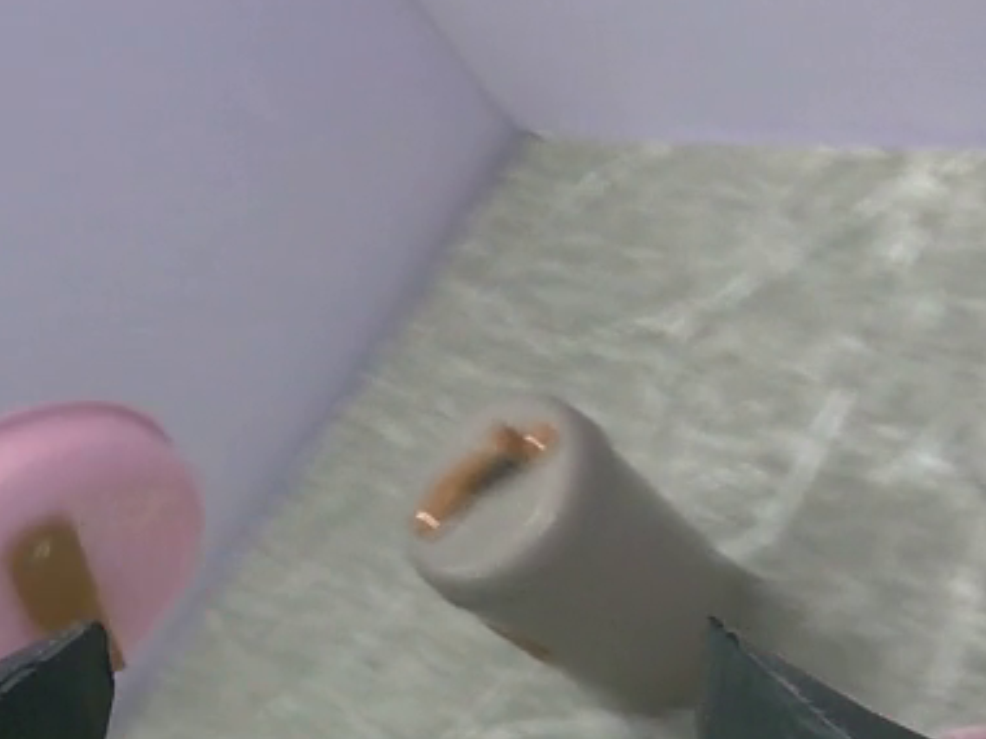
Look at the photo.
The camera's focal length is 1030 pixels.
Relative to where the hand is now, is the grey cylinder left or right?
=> right
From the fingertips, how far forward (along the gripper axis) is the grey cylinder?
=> about 7.8in
